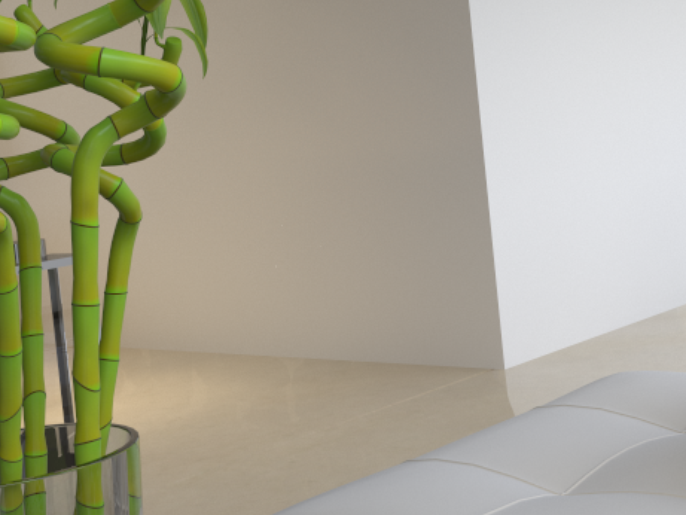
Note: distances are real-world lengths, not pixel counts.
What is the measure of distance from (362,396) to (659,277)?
6.68 ft

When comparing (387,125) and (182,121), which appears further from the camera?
(182,121)

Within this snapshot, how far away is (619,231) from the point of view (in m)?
6.63

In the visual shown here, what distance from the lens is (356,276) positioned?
6.50 m

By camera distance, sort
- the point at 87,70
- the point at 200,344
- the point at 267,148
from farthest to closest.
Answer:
the point at 200,344 → the point at 267,148 → the point at 87,70

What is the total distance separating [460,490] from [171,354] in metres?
5.10

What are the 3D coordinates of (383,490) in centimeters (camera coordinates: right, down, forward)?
(8, 43, 250)

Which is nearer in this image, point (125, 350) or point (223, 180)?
point (223, 180)

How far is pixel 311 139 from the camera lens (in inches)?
259

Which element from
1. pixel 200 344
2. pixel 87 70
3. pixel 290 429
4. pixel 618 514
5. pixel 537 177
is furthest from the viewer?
pixel 200 344

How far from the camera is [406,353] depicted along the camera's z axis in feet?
20.8

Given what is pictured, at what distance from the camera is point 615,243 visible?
6600 mm

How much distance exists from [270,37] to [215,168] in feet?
2.70

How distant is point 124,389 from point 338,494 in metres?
4.18

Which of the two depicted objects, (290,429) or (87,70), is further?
(290,429)

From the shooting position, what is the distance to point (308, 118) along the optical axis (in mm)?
6571

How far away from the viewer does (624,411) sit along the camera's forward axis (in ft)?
9.61

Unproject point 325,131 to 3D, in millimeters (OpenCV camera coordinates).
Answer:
(-87, -618, 6505)

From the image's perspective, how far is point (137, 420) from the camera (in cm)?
582

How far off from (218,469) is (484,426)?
974mm

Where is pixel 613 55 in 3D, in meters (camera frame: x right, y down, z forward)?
(1.38, -1.03, 6.61)

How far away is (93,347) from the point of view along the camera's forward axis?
107 centimetres

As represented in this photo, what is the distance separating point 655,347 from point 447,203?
3.84 ft
